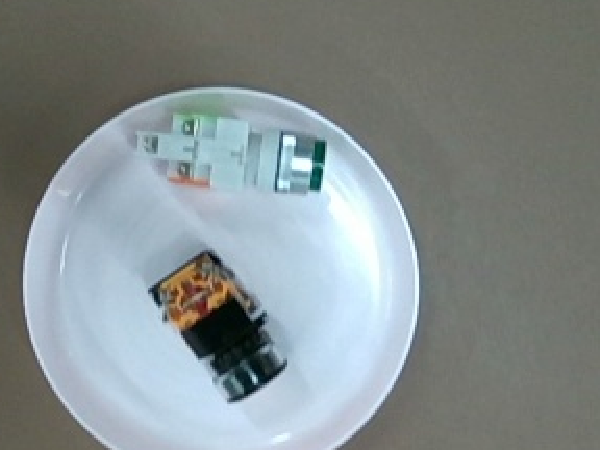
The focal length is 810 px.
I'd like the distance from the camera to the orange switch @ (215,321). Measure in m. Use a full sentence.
The distance between the lens and the orange switch @ (215,321) is 0.360 m.
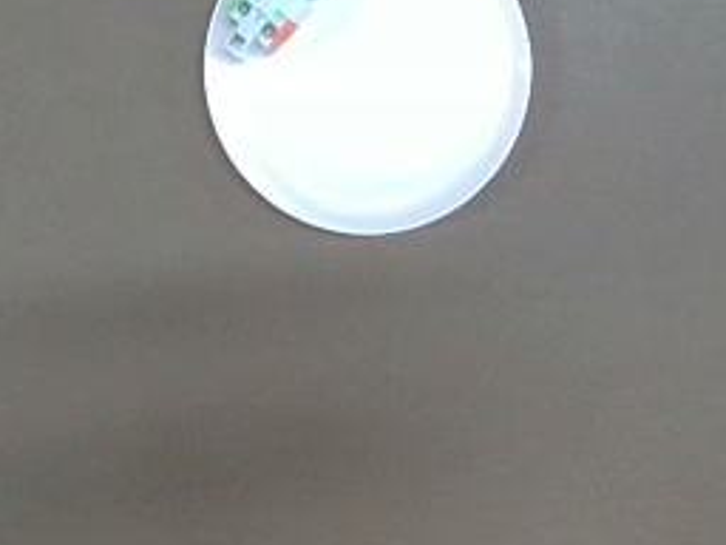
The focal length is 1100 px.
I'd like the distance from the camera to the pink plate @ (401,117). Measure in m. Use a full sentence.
The distance between the lens and the pink plate @ (401,117) is 0.637 m.
